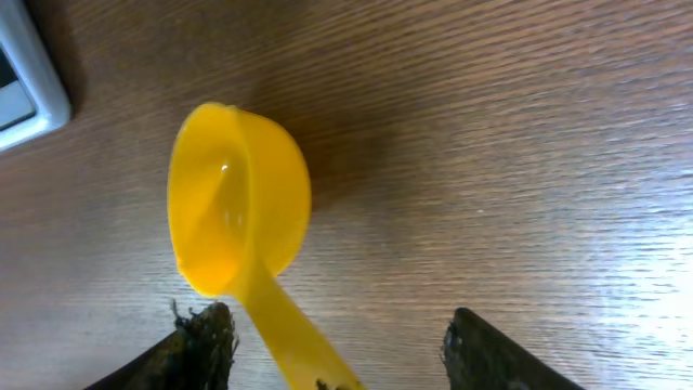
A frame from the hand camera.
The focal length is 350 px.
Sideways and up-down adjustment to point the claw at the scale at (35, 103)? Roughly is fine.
6in to the left; 2in up
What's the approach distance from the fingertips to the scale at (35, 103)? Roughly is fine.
4in
